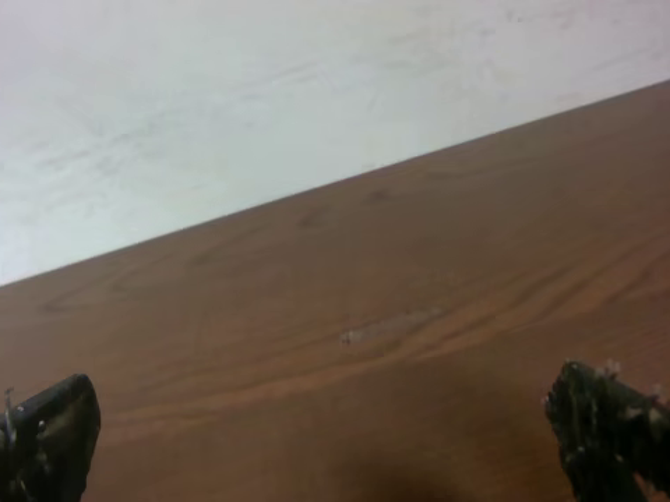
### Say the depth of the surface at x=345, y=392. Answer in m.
0.311 m

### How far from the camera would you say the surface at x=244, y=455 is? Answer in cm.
28.8 cm

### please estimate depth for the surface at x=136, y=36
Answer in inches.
19.2 in

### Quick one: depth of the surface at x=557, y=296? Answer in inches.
13.3 in

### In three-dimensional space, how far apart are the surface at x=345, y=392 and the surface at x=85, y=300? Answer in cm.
36.4 cm

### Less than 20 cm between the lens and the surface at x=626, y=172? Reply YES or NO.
NO

